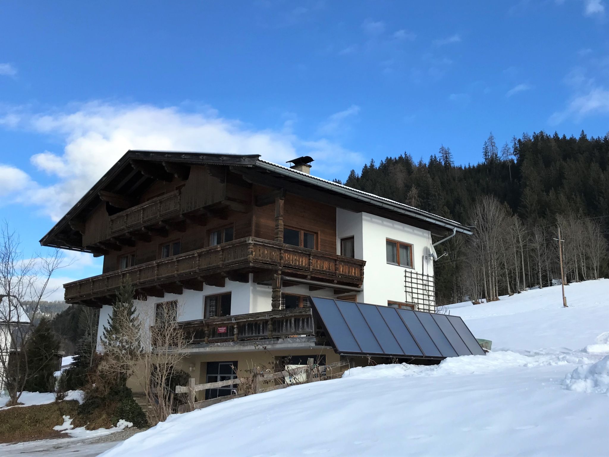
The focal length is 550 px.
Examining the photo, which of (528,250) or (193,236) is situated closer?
(193,236)

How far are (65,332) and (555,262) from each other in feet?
228

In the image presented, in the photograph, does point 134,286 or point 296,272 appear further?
point 134,286

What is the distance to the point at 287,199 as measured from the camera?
80.4 ft

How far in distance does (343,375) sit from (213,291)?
11562 millimetres

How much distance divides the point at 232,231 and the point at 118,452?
15.8 meters

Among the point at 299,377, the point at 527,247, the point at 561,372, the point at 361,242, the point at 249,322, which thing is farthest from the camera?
the point at 527,247

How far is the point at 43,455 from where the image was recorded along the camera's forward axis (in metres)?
16.1

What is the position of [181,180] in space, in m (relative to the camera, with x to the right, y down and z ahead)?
(-6.21, -2.44, 27.77)

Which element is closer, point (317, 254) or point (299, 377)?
point (299, 377)

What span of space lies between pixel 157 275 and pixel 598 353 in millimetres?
18316

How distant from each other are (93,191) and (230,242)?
12952mm

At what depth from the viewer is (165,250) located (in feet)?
94.7

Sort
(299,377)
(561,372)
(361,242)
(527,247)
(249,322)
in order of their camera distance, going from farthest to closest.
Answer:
(527,247) > (361,242) > (249,322) > (299,377) > (561,372)

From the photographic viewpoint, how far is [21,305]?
31.2 meters

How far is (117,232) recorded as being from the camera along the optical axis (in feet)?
96.1

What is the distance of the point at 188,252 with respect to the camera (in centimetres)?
2544

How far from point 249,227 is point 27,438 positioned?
11731 mm

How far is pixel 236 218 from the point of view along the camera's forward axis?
965 inches

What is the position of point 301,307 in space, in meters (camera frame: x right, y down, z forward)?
(-0.09, 2.84, 19.81)

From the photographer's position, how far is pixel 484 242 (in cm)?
6212

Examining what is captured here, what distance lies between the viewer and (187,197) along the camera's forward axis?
2512 centimetres

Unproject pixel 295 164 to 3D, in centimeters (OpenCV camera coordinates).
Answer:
(-45, -329, 2827)
